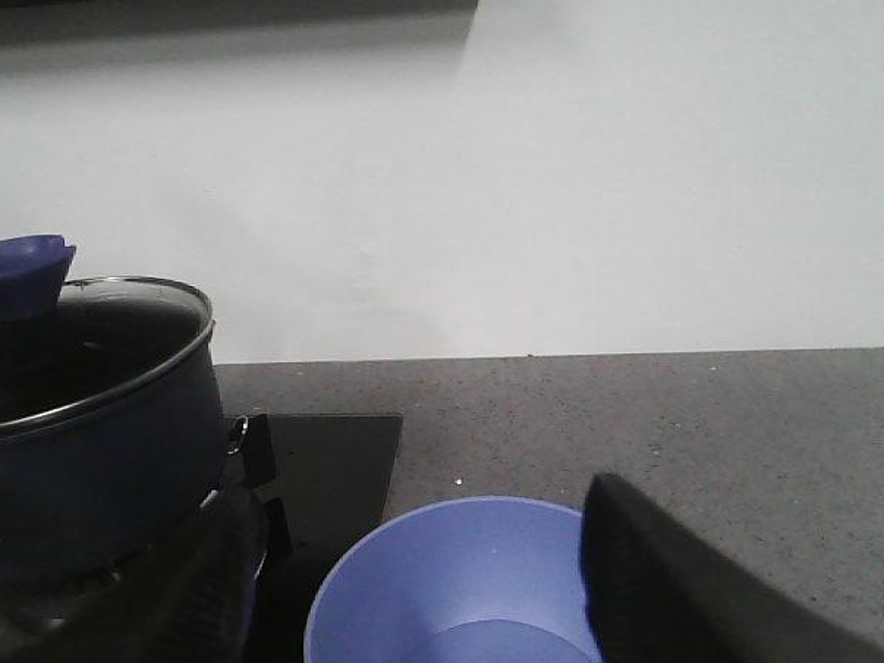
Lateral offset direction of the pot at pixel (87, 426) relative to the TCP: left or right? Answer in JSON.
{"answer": "left"}
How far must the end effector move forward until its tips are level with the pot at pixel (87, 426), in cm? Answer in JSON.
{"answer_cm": 17.4}
